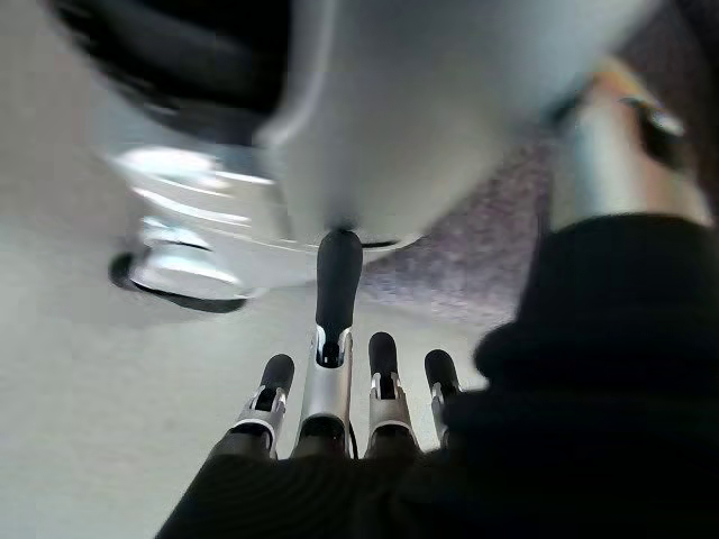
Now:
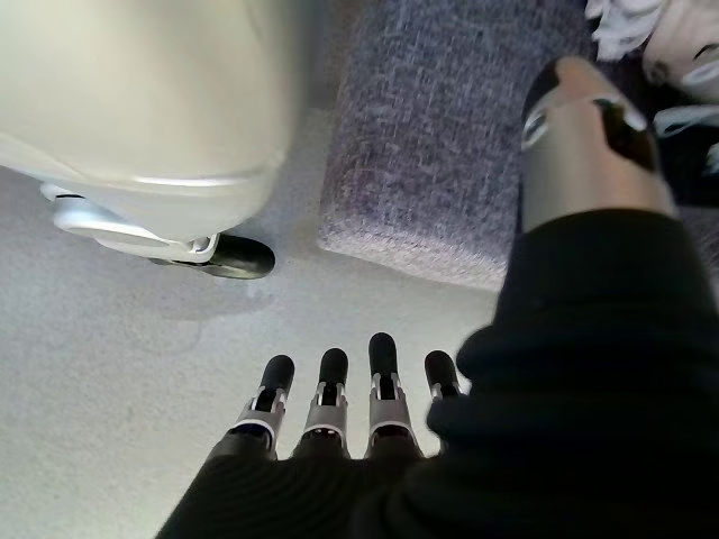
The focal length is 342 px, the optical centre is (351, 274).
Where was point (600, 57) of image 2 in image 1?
hidden
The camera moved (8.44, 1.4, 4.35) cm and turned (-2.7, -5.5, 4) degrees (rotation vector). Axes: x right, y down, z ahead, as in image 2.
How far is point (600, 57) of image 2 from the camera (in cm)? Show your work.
Match in image 1: hidden, so can't triangulate
Estimated depth ≈ 28.6 cm
